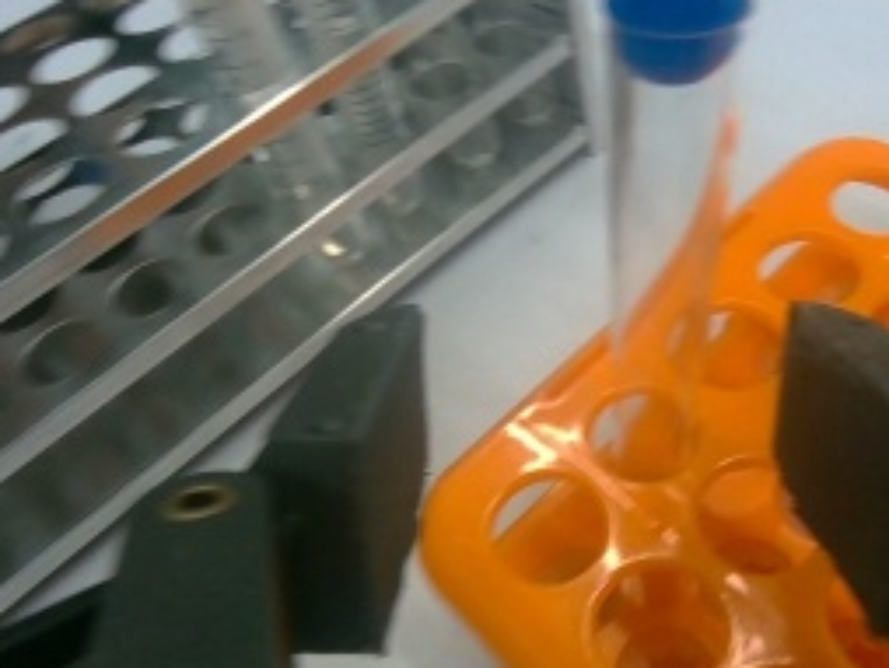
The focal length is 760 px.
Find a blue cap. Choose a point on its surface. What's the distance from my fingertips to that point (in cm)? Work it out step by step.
Where the fingertips would meet: pixel (608, 428), depth ≈ 11.2 cm
Blue cap: pixel (677, 5), depth ≈ 6.9 cm
Forward = object depth − fingertip depth = 6.9 − 11.2 = -4.3 cm
Right of the fingertips ≈ 0.3 cm
Down from the fingertips ≈ -4.2 cm
Straight-line distance = √(forward² + right² + down²) = √((-4.3)² + 0.3² + (-4.2)²) = 6.0 cm
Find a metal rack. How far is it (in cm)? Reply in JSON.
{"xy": [99, 222], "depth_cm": 14.5}
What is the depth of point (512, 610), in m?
0.11
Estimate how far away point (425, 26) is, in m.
0.17
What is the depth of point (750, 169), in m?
0.23
